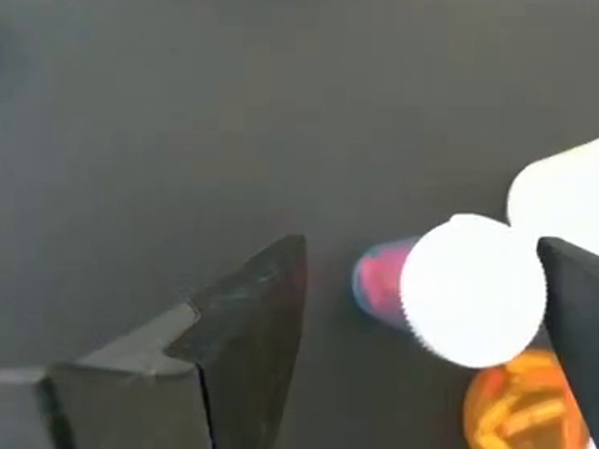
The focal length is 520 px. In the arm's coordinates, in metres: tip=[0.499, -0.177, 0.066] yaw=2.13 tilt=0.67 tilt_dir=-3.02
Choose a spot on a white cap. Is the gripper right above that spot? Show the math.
White cap: at (473, 293)
Where the gripper would land: (424, 257)
Offset right in the picture ≈ 0.002 m
Offset up in the picture ≈ -0.007 m
Picture right, in the arm's axes = (cos(yaw), sin(yaw)) = (cos(2.13), sin(2.13)) = (-0.531, 0.848)
Picture up, in the arm's axes = (-sin(yaw), cos(yaw)) = (-0.848, -0.531)
Move = offset right × picture right + offset up × picture up = 0.002 × (-0.531, 0.848) + (-0.007) × (-0.848, -0.531) = (0.005, 0.005) m
Goal = tip + move = (0.499, -0.177) + (0.005, 0.005) = (0.504, -0.172) m
Distance to move = √(0.005² + 0.005²) = 0.007 m
Lined up (within 0.02 m)? 0.007 < 0.02, so yes
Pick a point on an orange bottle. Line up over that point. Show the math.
Orange bottle: at (532, 405)
Where the gripper would land: (424, 257)
Offset right in the picture ≈ 0.047 m
Offset up in the picture ≈ -0.038 m
Picture right, in the arm's axes = (cos(yaw), sin(yaw)) = (cos(2.13), sin(2.13)) = (-0.531, 0.848)
Picture up, in the arm's axes = (-sin(yaw), cos(yaw)) = (-0.848, -0.531)
Move = offset right × picture right + offset up × picture up = 0.047 × (-0.531, 0.848) + (-0.038) × (-0.848, -0.531) = (0.007, 0.060) m
Goal = tip + move = (0.499, -0.177) + (0.007, 0.060) = (0.506, -0.117) m
Distance to move = √(0.007² + 0.060²) = 0.060 m
Lined up to begin with (within 0.02 m)? 0.060 ≥ 0.02, so no
